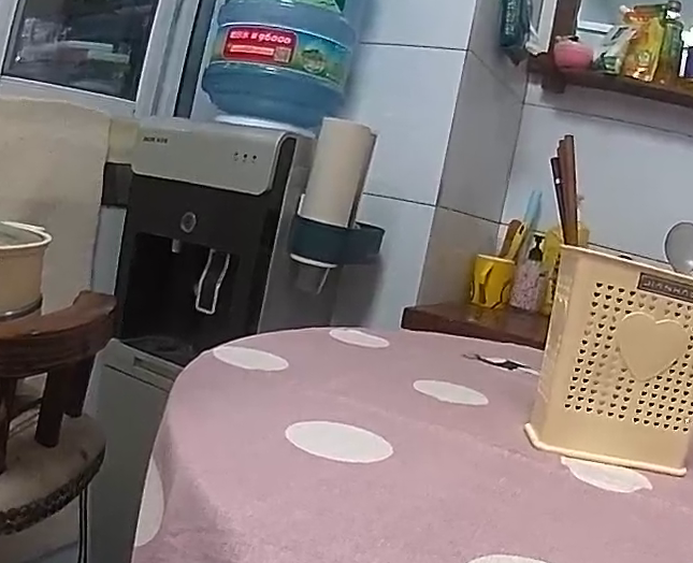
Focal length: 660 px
**Question:** Depth reading at the spot at pixel (27, 435)? Report lengths in meters. Return JSON.
**Answer:** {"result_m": 0.57}

**Question:** So how far away from us is the spot at pixel (622, 80) in this picture? Report lengths in meters. Return JSON.
**Answer:** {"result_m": 1.29}

**Question:** I'm wondering how far the spot at pixel (488, 482) is from the spot at pixel (622, 80). Report lengths in meters. Return JSON.
**Answer:** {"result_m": 1.18}

